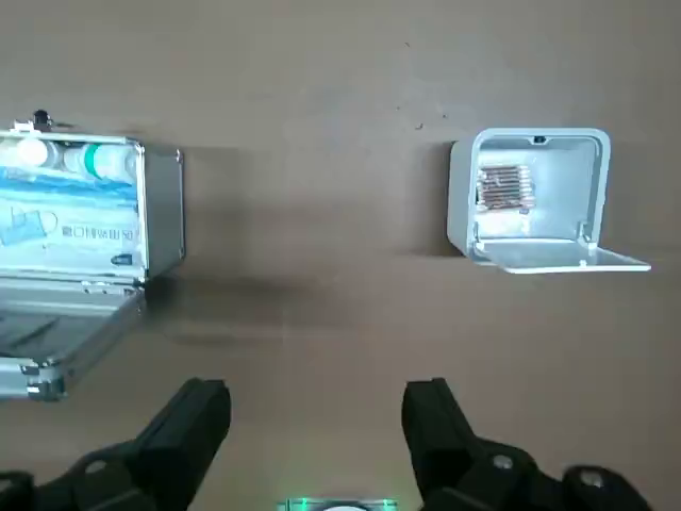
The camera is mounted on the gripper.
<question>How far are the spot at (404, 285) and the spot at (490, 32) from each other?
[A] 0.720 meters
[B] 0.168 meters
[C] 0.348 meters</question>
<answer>[C] 0.348 meters</answer>
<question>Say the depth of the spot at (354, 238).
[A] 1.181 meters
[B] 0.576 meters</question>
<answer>[B] 0.576 meters</answer>
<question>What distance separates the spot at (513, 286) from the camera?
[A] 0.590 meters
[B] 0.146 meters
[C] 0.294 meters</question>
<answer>[A] 0.590 meters</answer>
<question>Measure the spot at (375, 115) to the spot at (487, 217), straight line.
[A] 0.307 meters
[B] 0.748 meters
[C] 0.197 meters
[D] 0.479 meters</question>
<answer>[C] 0.197 meters</answer>
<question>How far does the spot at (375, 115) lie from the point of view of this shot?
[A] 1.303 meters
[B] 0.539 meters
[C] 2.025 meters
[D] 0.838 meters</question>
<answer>[B] 0.539 meters</answer>
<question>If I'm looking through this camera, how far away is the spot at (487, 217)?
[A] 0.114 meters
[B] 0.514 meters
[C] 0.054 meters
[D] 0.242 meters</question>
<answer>[B] 0.514 meters</answer>
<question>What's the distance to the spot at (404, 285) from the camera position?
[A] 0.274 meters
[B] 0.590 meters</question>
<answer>[B] 0.590 meters</answer>
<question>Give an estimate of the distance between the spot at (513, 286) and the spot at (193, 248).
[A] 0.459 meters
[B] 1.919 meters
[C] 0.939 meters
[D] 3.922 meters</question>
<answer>[A] 0.459 meters</answer>
